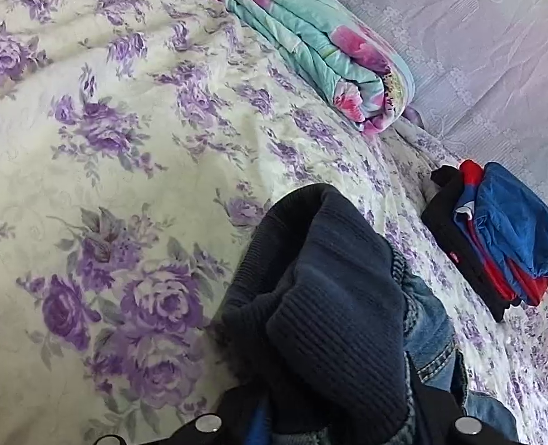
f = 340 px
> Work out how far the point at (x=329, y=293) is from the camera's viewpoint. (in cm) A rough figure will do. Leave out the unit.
9
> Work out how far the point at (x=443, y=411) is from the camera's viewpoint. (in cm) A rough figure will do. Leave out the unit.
7
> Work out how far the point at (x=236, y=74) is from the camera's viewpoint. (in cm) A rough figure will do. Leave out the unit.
30
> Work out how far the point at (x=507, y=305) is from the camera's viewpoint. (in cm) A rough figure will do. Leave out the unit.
51
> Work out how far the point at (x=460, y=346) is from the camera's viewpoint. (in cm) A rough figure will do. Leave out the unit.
31
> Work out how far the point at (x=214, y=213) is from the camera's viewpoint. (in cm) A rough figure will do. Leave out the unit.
16
